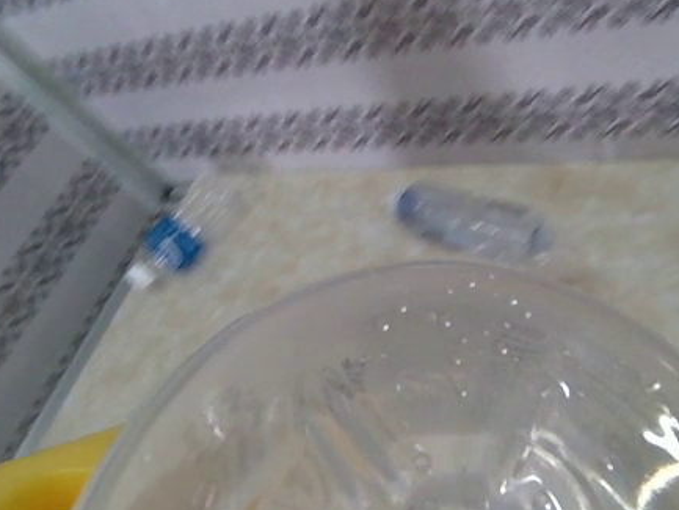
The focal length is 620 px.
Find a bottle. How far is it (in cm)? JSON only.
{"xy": [177, 239], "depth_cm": 76.3}
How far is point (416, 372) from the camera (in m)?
0.080
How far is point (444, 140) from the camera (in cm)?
69.7
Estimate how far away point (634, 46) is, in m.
0.525
